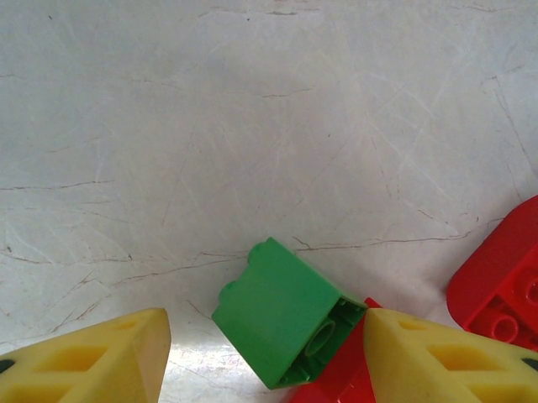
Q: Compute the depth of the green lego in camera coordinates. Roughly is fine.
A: about 4 inches
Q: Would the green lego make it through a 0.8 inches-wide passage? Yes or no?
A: no
